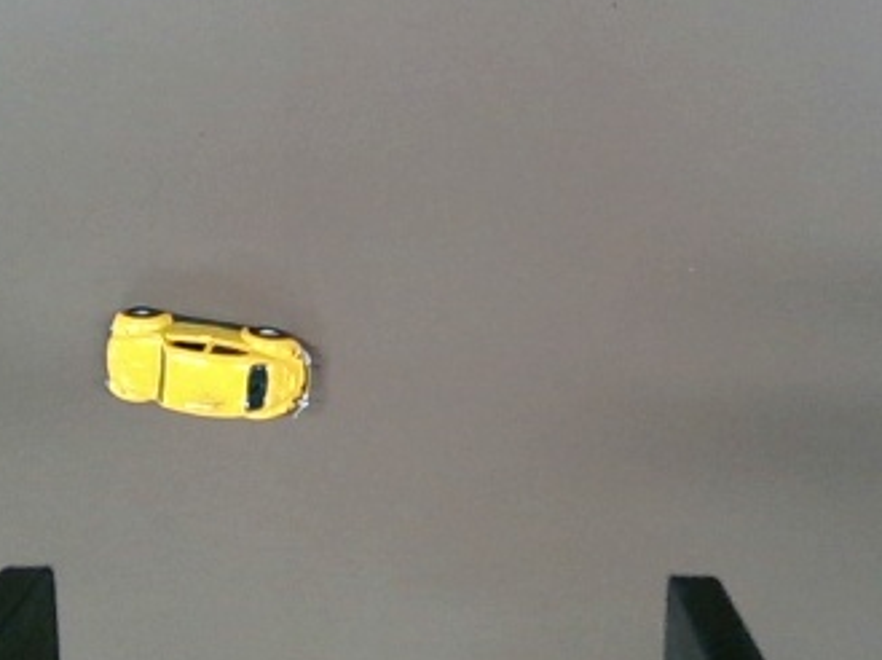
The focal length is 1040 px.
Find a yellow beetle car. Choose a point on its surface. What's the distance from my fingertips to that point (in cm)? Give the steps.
Where the fingertips would meet: at (370, 596), depth ~ 16.4 cm
Yellow beetle car: at (183, 363), depth ~ 52.3 cm
Forward = object depth - fingertip depth = 52.3 - 16.4 = 35.9 cm
Right of the fingertips ~ -11.8 cm
Down from the fingertips ~ 1.3 cm
Distance = sqrt(forward**2 + right**2 + down**2) = sqrt(35.9**2 + (-11.8)**2 + 1.3**2) = 37.8 cm
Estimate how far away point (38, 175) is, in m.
0.54
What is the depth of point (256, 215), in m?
0.54
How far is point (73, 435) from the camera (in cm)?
57.0
